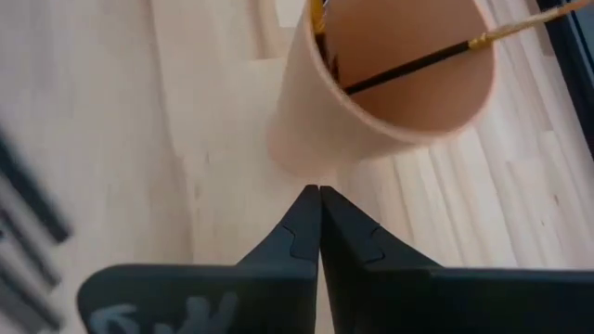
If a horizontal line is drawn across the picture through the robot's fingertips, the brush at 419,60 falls above it.
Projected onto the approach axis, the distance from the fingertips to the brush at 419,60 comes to 39 millimeters.
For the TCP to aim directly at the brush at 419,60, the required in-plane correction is 42 millimeters to the right and 54 millimeters up.
